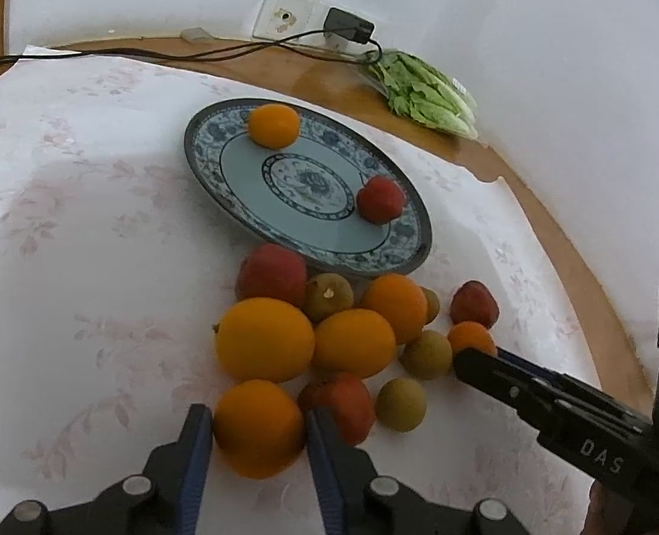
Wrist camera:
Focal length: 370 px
Camera distance of pixel (394, 29)? Answer in centimetres.
Approximately 61.5 cm.
Tell me the distance from the camera to pixel (393, 93). Answer in centimetres.
Approximately 48.3 cm.
What distance separates pixel (51, 211) from the camera? Answer in centimetres.
Approximately 14.3 cm.
Report the depth value at pixel (478, 99). Answer in centimetres.
Approximately 66.0 cm.
Determine whether pixel (42, 66) is positioned at a distance of less than 10 cm from the camera. True or false?
False.
What depth would a depth sensor at the camera report for pixel (262, 529)? Answer in centimetres.
Approximately 10.7 cm.
Tell me how far it is between pixel (42, 66) and pixel (216, 123). Answer in centimetres.
Approximately 19.8 cm.
